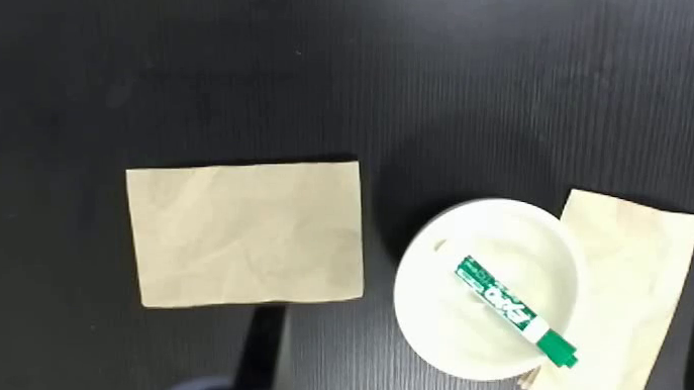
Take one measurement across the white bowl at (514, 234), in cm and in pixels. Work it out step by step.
Actual size ~ 13.4 cm
Opposite edges: (445, 372), (529, 204)
Size in the image = sqrt((529 - 445)**2 + (372 - 204)**2) = 188 px
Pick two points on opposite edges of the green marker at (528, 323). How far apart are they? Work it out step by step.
Actual size ~ 10.7 cm
Opposite edges: (457, 260), (573, 364)
Size in the image = sqrt((573 - 457)**2 + (364 - 260)**2) = 156 px
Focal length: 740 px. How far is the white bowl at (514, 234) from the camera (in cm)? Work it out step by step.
Distance = focal length * actual size / size in the image = 740 * 13.4 / 188 = 52.7 cm
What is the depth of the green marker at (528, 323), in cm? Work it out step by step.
Distance = focal length * actual size / size in the image = 740 * 10.7 / 156 = 50.8 cm
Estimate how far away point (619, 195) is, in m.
0.539
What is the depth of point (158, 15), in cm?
48.4
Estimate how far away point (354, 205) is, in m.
0.533
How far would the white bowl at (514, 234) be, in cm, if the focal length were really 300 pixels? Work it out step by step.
Distance = focal length * actual size / size in the image = 300 * 13.4 / 188 = 21.4 cm
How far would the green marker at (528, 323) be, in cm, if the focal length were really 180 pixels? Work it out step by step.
Distance = focal length * actual size / size in the image = 180 * 10.7 / 156 = 12.3 cm
